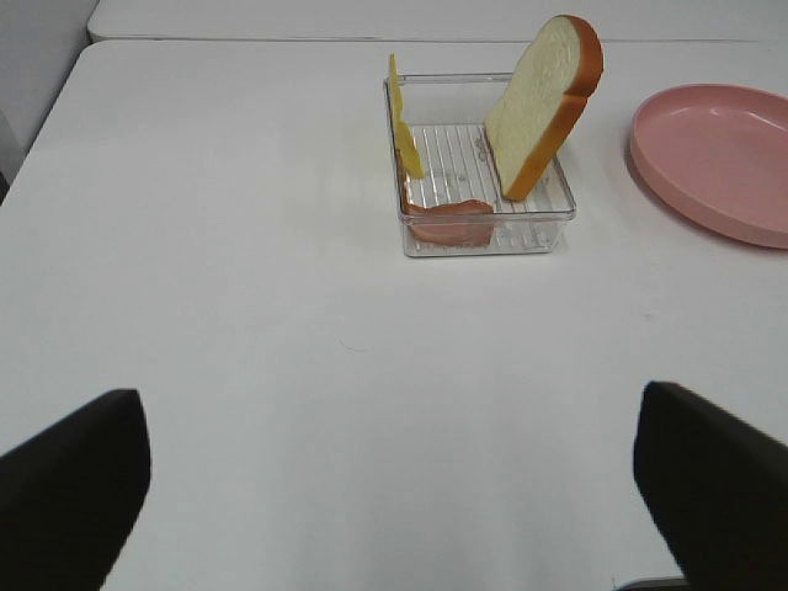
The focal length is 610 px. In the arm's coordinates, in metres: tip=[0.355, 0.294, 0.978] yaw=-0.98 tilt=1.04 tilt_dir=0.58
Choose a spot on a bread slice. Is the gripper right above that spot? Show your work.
Bread slice: pixel (557, 74)
Going straight down, the gripper lands: below the picture
Error right in the picture ≈ 0.134 m
Error up in the picture ≈ 0.357 m
Picture right, in the arm's axes = (cos(yaw), sin(yaw)) = (cos(-0.98), sin(-0.98)) = (0.557, -0.830)
Picture up, in the arm's axes = (-sin(yaw), cos(yaw)) = (0.830, 0.557)
Move = error right × picture right + error up × picture up = 0.134 × (0.557, -0.830) + 0.357 × (0.830, 0.557) = (0.371, 0.088) m
New position = tip + move = (0.355, 0.294) + (0.371, 0.088) = (0.726, 0.382) m
Length of the move = √(0.371² + 0.088²) = 0.381 m
Lined up (within 0.02 m)? 0.381 ≥ 0.02, so no
